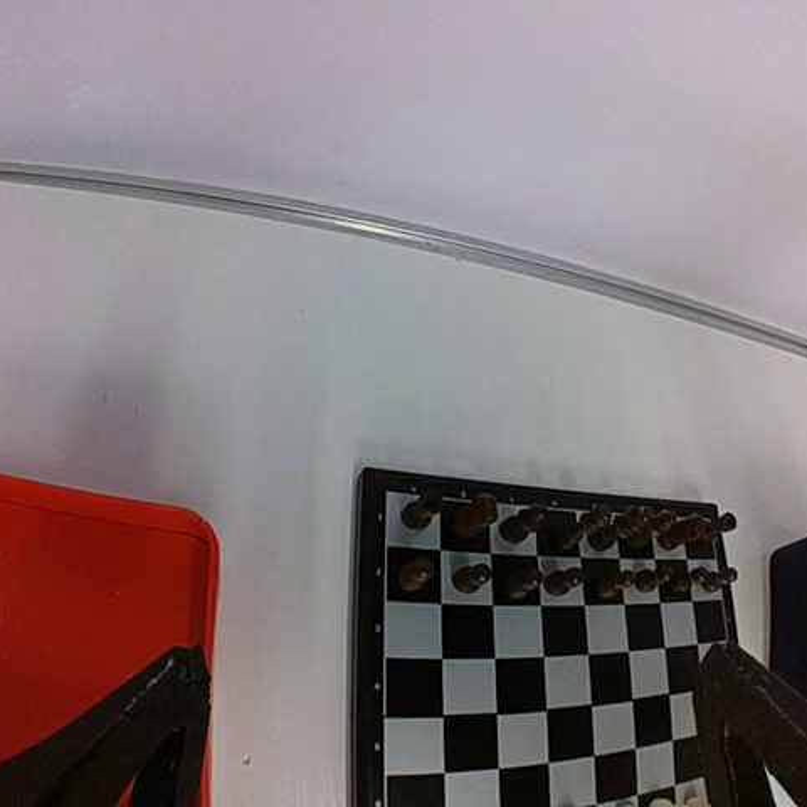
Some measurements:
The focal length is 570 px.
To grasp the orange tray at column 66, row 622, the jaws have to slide left.
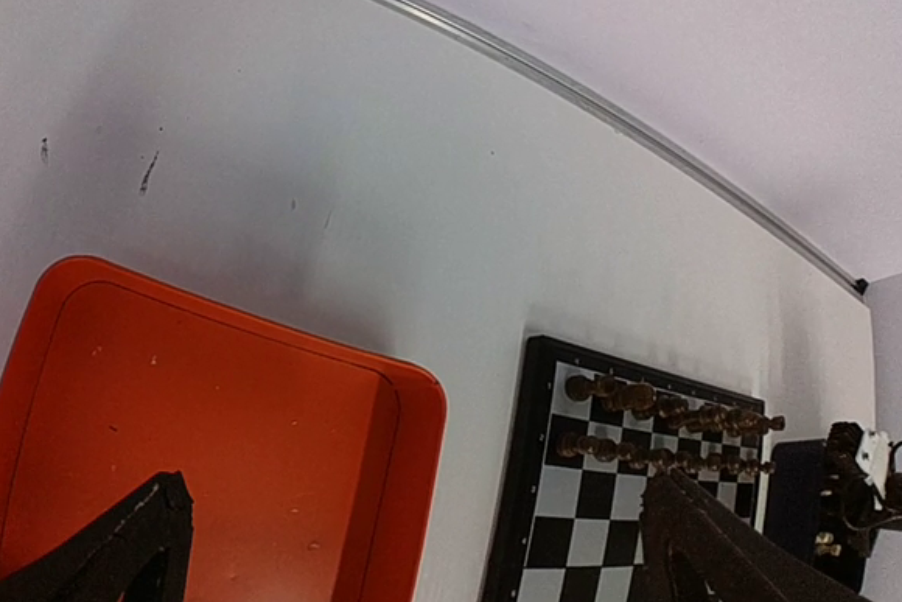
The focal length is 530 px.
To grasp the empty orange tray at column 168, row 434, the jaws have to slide left.
